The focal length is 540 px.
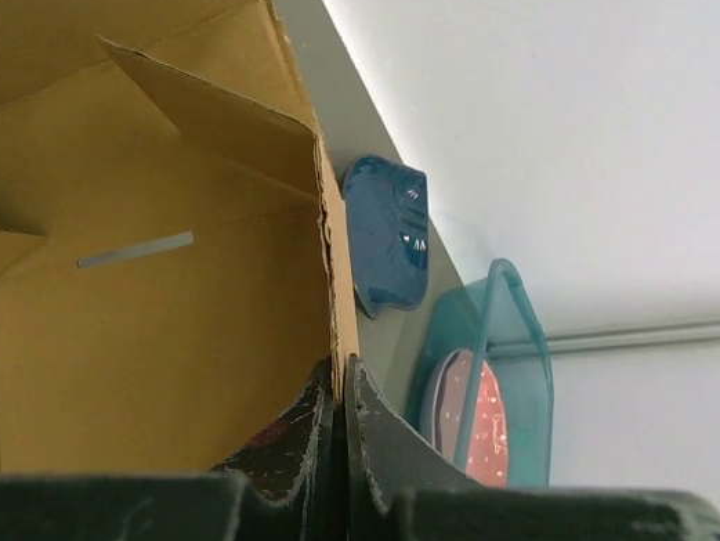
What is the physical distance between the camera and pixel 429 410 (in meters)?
0.542

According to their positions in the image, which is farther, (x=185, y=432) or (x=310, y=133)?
(x=185, y=432)

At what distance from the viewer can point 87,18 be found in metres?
0.174

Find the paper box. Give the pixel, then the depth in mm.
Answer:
(148, 305), 208 mm

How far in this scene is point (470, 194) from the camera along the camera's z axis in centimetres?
68.0

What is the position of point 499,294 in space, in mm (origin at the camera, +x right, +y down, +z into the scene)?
(181, 31, 702)

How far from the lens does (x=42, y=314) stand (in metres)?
0.222

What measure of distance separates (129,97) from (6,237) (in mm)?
73

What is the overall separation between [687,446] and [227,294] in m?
0.625

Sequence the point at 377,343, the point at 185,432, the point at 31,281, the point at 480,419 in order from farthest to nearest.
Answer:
the point at 480,419
the point at 377,343
the point at 31,281
the point at 185,432

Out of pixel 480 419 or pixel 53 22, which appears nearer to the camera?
pixel 53 22

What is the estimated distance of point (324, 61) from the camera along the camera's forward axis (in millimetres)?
532

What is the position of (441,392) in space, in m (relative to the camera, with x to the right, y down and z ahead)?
(0.084, 0.125, 0.553)

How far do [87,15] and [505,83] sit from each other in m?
0.478

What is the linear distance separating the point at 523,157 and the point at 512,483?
392 millimetres

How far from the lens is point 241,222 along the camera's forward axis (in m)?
0.198

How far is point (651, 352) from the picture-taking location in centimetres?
72.9

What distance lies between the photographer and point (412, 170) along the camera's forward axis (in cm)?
58.6
